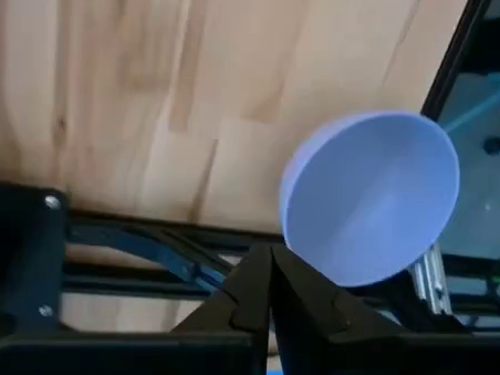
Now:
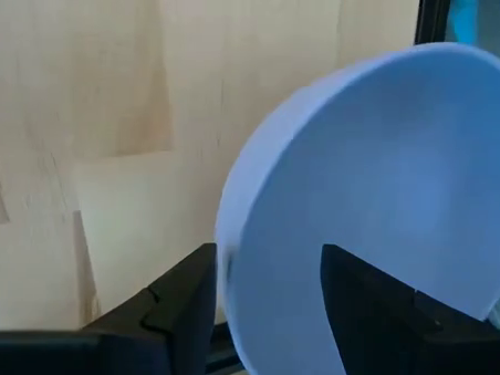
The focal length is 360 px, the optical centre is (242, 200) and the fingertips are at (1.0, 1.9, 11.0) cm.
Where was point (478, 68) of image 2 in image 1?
[431, 133]
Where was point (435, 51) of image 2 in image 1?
[410, 117]
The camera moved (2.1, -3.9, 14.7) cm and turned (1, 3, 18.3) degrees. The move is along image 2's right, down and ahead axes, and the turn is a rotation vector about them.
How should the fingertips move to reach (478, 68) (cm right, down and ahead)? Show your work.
In image 1: (431, 133)
Lens distortion: small
Without the rotation = (431, 133) rotated by (-1, -3, -18.3) degrees = (379, 89)
Disparity in x = 379 - 478 = -99 px
Pixels from centre = 379 - 242 = 137 px
Depth = (focal length · move right - pixels from centre · move ahead) / disparity = (360 · 2.1 - 137 · 14.7) / (-99) = (756 - 2013.9) / (-99) = -1257.9 / (-99) = 12.7 cm
Right of the camera ≈ 8.5 cm
Down from the camera ≈ -4.7 cm
From the fingertips = (right, down, depth) - fingertips = (8.5, -4.7, 12.7) - (1.0, 1.9, 11.0) = (7.5, -6.6, 1.7) cm
Is that point where the fingertips would close? no
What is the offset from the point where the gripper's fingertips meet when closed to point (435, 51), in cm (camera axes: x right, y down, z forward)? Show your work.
In image 1: (410, 117)
Lens distortion: small
Without the rotation = (410, 117) rotated by (-1, -3, -18.3) degrees = (355, 81)
Disparity in x = 355 - 435 = -80 px
Pixels from centre = 355 - 242 = 113 px
Depth = (focal length · move right - pixels from centre · move ahead) / disparity = (360 · 2.1 - 113 · 14.7) / (-80) = (756 - 1661.1) / (-80) = -905.1 / (-80) = 11.3 cm
Right of the camera = (x - centre x) · depth / focal length = (435 - 242) · 11.3 / 360 = 6.1 cm
Down from the camera = (y - centre y) · depth / focal length = (51 - 200) · 11.3 / 360 = -4.7 cm
From the fingertips = (right, down, depth) - fingertips = (6.1, -4.7, 11.3) - (1.0, 1.9, 11.0) = (5.1, -6.6, 0.3) cm
Is that point where the fingertips would close? no
